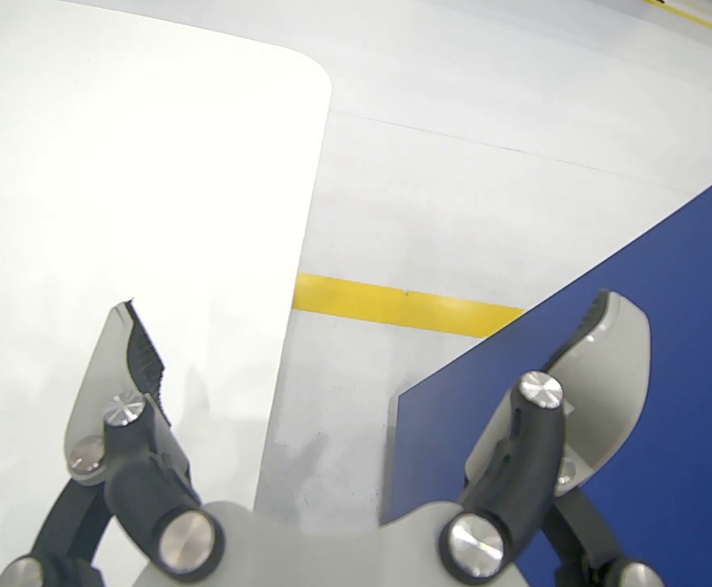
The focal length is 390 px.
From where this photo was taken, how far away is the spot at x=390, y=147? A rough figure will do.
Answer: 119 cm
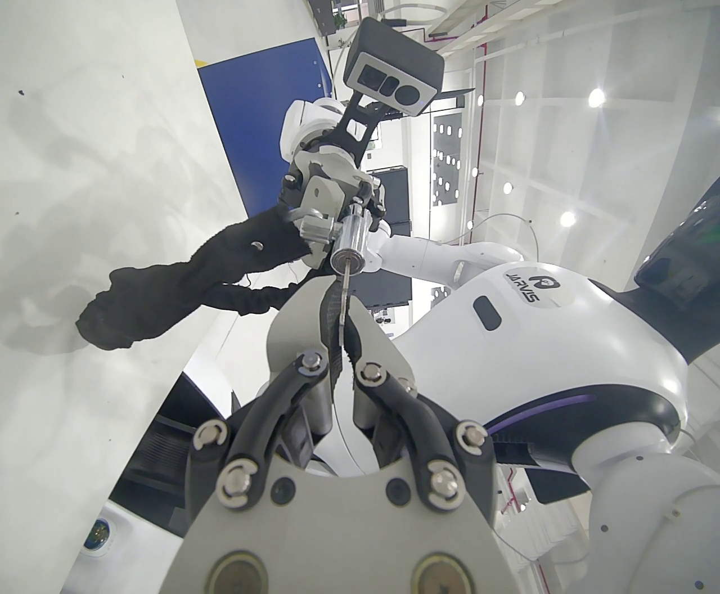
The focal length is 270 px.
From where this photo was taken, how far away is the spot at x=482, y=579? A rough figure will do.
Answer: 4 cm
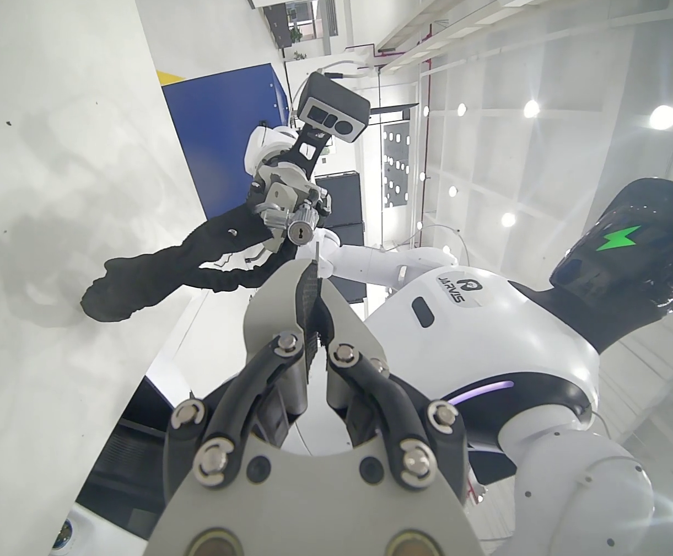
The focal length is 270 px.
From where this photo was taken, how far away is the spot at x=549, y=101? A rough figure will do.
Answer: 379 cm
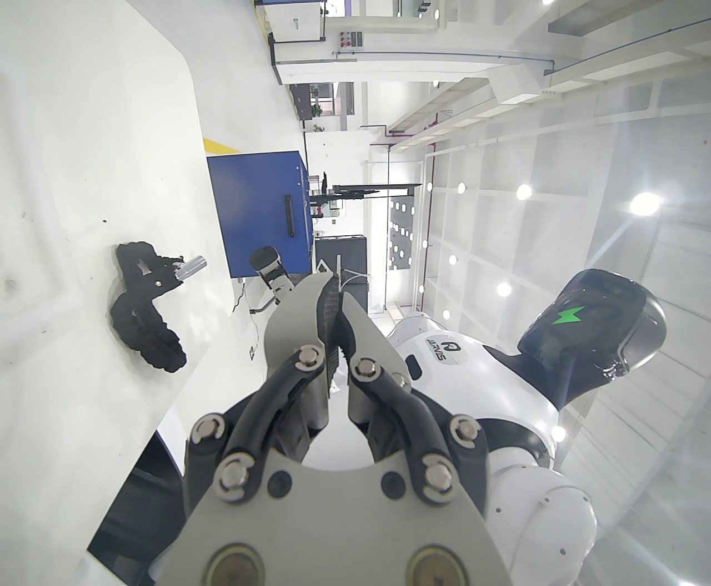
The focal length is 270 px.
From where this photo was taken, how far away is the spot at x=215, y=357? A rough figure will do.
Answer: 197 cm
